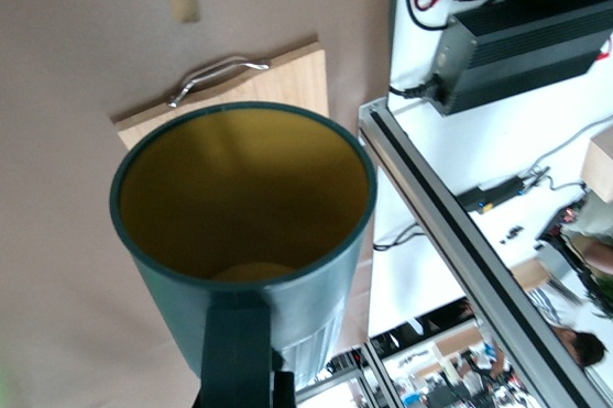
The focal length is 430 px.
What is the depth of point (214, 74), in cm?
44.7
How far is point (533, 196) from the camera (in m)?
1.090
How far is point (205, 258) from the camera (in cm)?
19.3
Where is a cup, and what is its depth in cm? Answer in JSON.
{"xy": [251, 201], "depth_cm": 17.8}
